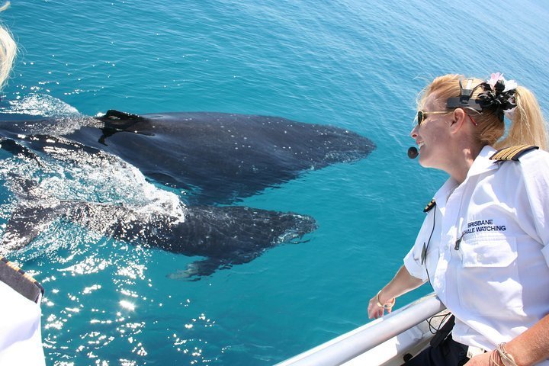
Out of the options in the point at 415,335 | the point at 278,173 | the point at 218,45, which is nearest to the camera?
the point at 415,335

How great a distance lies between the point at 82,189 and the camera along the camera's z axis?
22.6ft

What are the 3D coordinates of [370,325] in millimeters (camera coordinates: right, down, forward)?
(701, 1039, 3150)

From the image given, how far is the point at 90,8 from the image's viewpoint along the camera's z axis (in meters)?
14.6

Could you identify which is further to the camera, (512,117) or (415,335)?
(415,335)

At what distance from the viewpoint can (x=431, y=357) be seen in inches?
123

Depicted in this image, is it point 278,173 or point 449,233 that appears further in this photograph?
point 278,173

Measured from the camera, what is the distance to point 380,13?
1032 inches

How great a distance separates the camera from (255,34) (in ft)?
55.4

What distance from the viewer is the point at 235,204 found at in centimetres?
769

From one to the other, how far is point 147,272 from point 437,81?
4625mm

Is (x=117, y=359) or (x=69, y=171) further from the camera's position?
(x=69, y=171)

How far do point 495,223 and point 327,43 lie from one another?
683 inches

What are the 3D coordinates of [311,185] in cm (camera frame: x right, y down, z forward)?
(76, 5, 888)

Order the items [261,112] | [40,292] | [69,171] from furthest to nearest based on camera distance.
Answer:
[261,112], [69,171], [40,292]

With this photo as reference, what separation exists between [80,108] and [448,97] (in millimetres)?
8759

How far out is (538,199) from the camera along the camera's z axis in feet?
6.86

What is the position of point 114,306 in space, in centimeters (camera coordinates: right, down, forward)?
(-203, 158, 552)

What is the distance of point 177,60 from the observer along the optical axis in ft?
43.0

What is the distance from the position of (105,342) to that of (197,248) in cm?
179

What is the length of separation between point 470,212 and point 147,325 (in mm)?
4255

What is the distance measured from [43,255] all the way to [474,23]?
3430cm

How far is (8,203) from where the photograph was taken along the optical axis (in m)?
6.25
